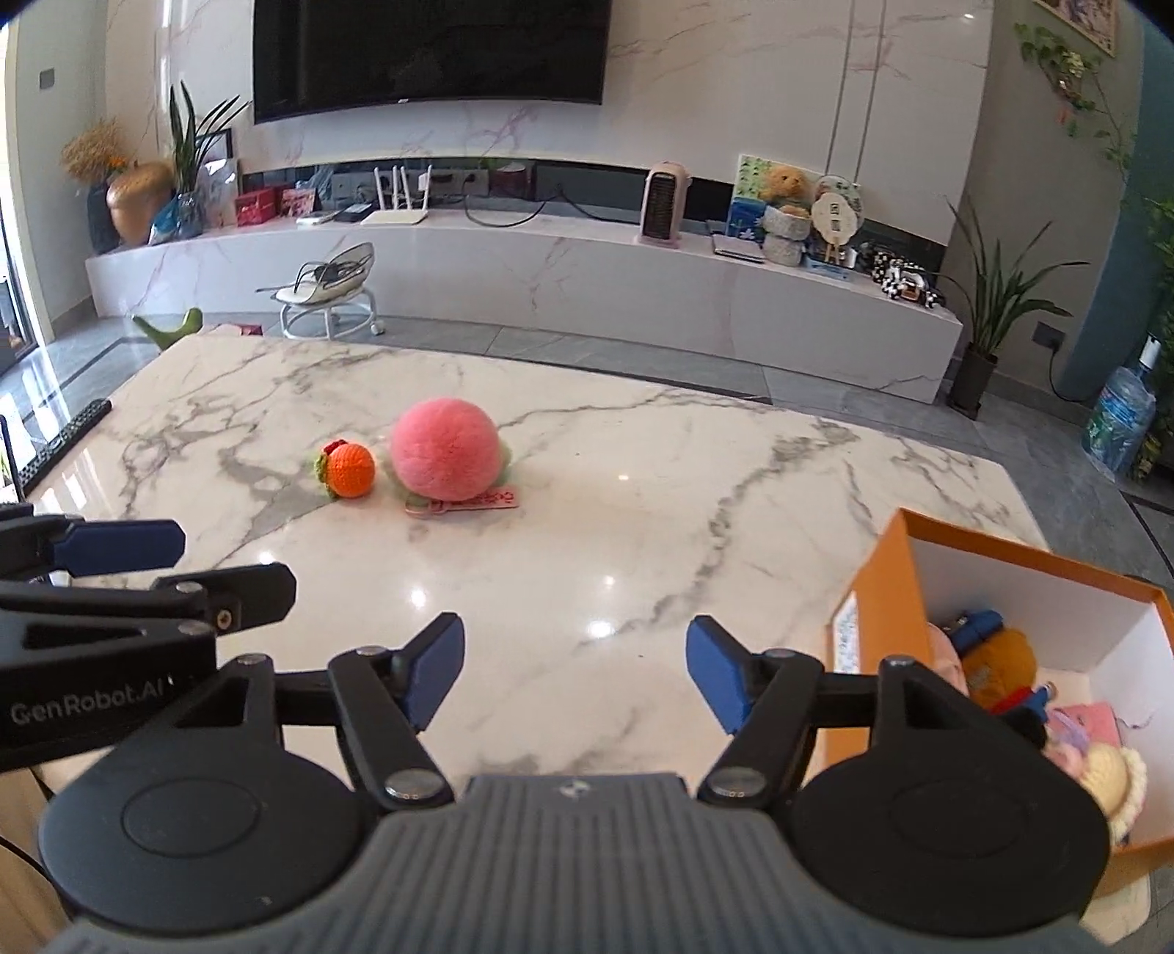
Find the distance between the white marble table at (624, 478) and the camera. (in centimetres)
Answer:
~46.6 cm
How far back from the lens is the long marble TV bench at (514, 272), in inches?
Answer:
~58.5 in
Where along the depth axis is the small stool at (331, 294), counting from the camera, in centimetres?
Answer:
~133.5 cm
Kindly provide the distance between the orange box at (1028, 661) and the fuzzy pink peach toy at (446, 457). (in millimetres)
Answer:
~428 mm
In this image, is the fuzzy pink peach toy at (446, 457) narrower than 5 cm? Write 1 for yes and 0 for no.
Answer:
0
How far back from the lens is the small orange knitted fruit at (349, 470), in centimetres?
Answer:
~39.9 cm
